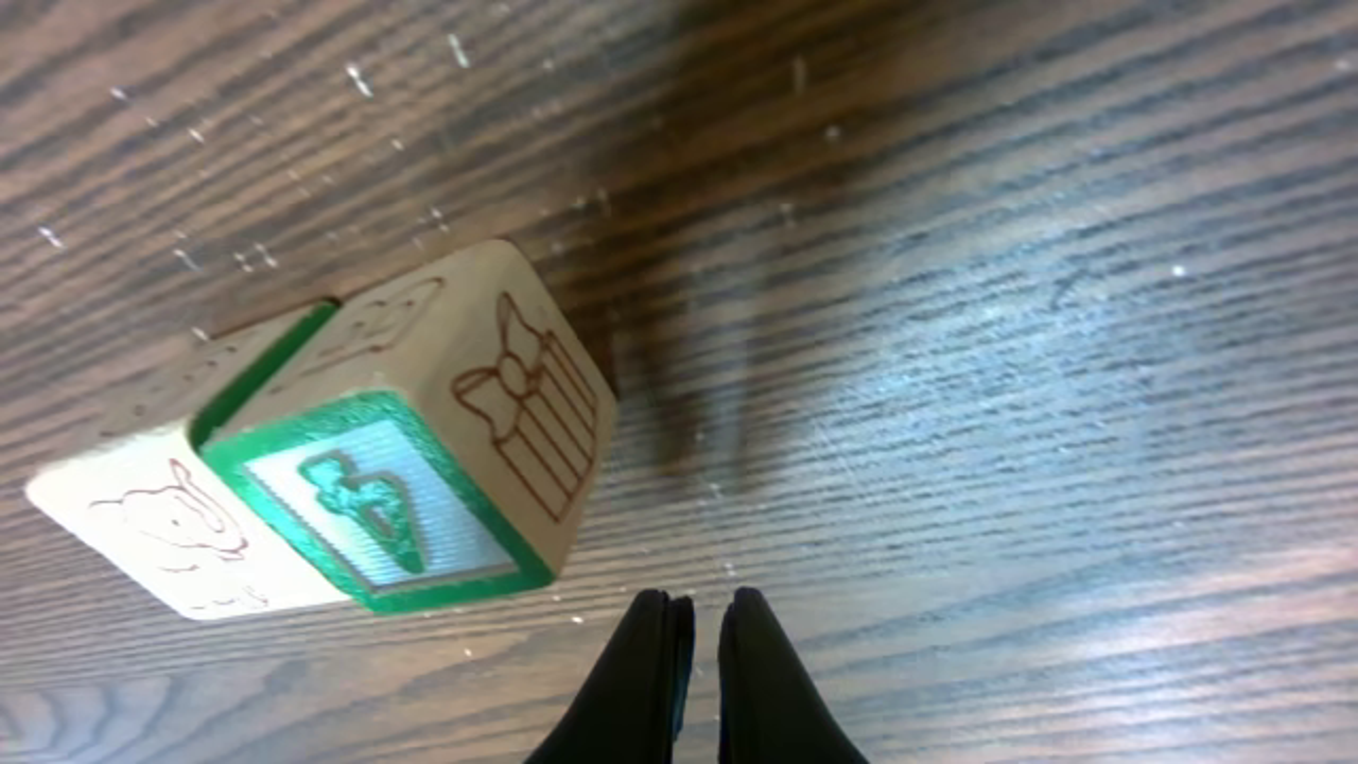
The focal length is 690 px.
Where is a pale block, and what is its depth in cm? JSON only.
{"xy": [412, 448], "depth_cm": 6.7}
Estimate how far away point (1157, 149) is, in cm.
6.7
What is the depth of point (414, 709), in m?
0.17
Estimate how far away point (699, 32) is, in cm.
6.7
